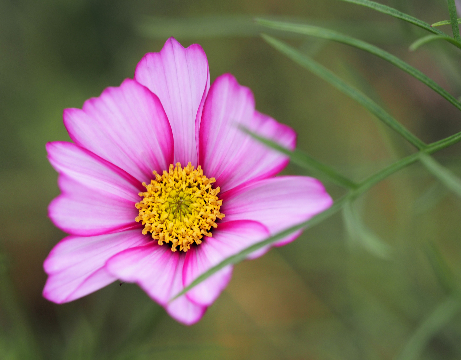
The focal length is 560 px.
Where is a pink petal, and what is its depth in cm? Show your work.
Location: (178, 91)
Edges: (169, 38), (193, 165)
Size in the image = sqrt((193 - 169)^2 + (165 - 38)^2) = 129 px
Physical size ≈ 3.1 cm
Depth = focal length * physical size / size in the image = 560 * 3.1 / 129 = 13.5 cm
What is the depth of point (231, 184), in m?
0.144
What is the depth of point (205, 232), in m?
0.142
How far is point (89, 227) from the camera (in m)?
0.130
